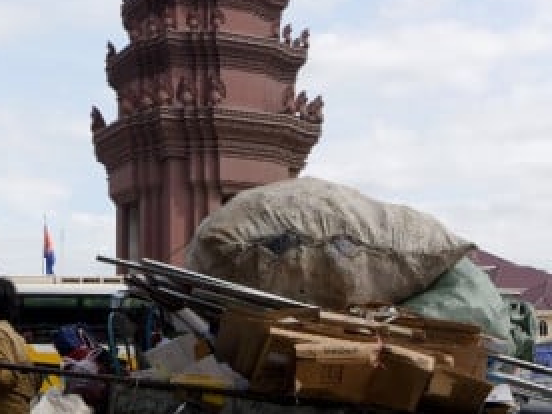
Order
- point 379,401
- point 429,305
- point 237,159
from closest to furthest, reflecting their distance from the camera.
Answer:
point 379,401 < point 429,305 < point 237,159

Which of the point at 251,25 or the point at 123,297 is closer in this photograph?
the point at 123,297

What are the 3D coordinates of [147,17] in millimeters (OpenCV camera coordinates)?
(-4173, -6144, 36599)

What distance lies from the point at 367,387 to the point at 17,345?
158cm

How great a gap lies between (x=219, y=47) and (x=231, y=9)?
81.0 inches

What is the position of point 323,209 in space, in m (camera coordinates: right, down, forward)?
(0.23, 0.01, 5.63)

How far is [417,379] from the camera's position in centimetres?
456

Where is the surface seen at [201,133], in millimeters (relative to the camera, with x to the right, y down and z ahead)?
(-2231, -2199, 33674)

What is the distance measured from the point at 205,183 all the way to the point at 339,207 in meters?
27.9

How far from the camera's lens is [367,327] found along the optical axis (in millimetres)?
4713

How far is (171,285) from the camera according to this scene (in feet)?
17.5

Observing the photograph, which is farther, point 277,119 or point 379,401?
point 277,119

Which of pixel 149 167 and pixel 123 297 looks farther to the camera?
pixel 149 167

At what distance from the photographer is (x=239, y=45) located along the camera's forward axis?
114ft

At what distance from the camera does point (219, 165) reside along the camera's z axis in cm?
3357

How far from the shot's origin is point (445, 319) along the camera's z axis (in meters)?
5.34

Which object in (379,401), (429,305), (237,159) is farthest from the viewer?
(237,159)

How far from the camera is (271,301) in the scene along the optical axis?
198 inches

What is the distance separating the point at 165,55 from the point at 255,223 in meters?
29.5

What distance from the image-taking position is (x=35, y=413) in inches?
183

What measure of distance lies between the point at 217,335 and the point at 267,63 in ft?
101

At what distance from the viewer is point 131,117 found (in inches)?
1360

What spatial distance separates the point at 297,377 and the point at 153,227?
30292mm
